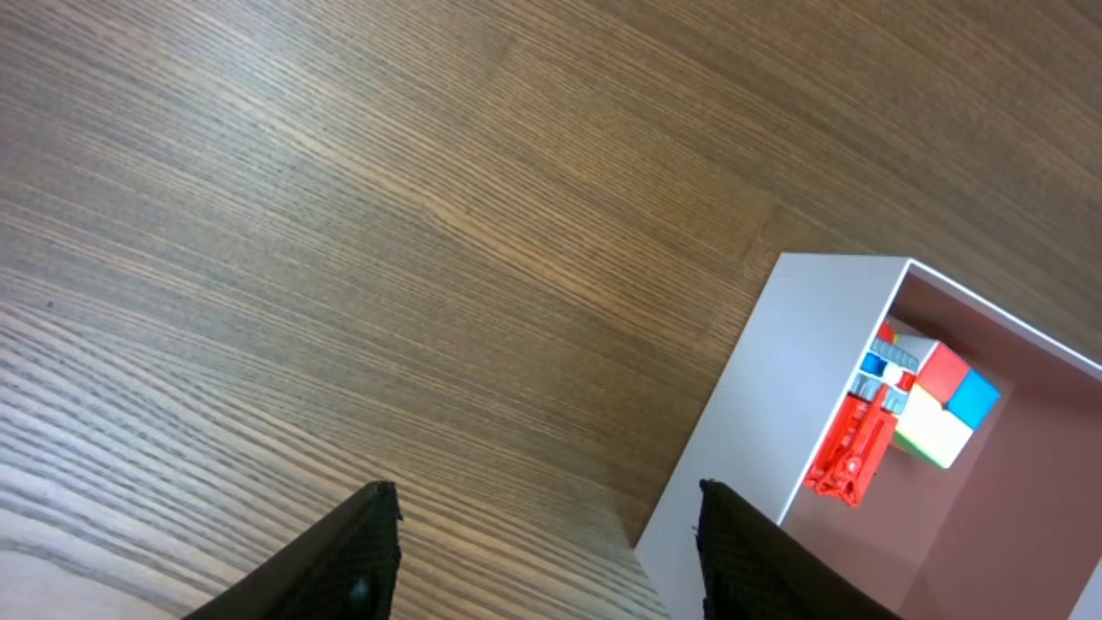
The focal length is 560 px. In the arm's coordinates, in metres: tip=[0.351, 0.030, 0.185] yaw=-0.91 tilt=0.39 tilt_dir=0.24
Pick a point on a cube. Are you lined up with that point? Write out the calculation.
Cube: pixel (977, 395)
Where the gripper would land: (486, 338)
Gap right in the picture ≈ 0.248 m
Gap up in the picture ≈ -0.026 m
Picture right, in the arm's axes = (cos(yaw), sin(yaw)) = (cos(-0.91), sin(-0.91)) = (0.614, -0.790)
Picture up, in the arm's axes = (-sin(yaw), cos(yaw)) = (0.790, 0.614)
Move = gap right × picture right + gap up × picture up = 0.248 × (0.614, -0.790) + (-0.026) × (0.790, 0.614) = (0.132, -0.212) m
New position = tip + move = (0.351, 0.030) + (0.132, -0.212) = (0.483, -0.182) m
Length of the move = √(0.132² + (-0.212)²) = 0.250 m
Lined up (within 0.02 m)? 0.250 ≥ 0.02, so no
